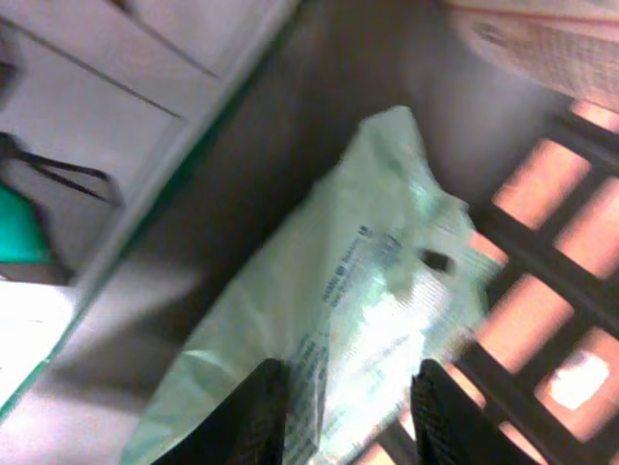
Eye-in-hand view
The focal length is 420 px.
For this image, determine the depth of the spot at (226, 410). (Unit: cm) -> I'd estimate 7.0 cm.
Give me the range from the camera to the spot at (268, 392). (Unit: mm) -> Looks like 80 mm.
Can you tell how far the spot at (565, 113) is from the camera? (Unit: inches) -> About 5.6 in.
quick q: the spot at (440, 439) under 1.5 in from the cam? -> Nope
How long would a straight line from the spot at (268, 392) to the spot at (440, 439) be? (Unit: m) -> That's roughly 0.032 m.
